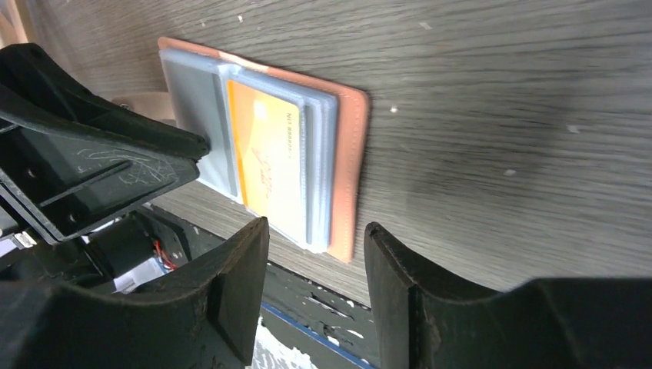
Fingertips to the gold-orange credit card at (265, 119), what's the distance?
62 millimetres.
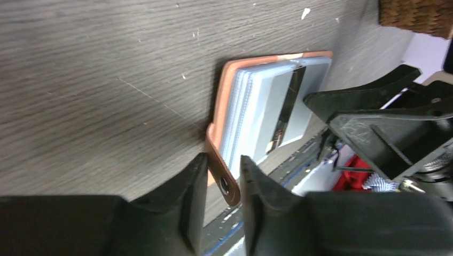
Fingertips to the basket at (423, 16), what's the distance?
281 millimetres.
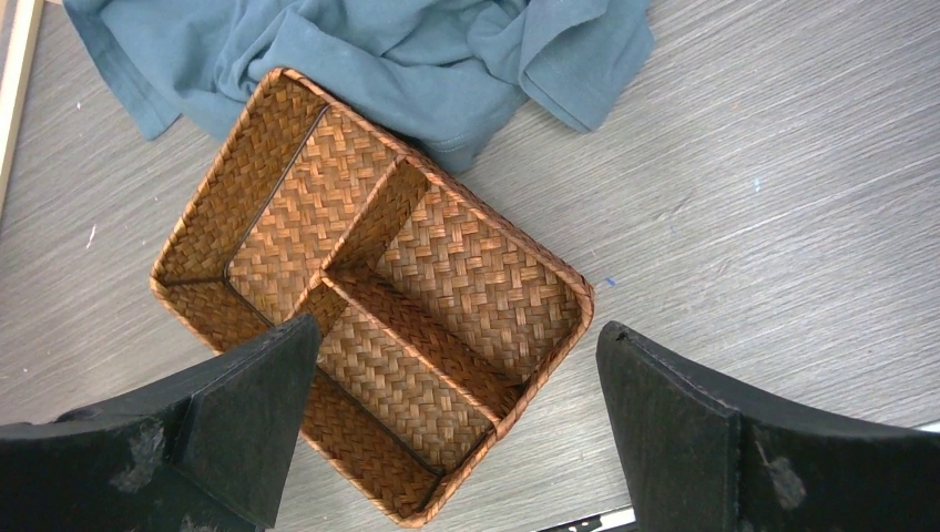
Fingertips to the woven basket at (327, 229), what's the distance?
270 millimetres.
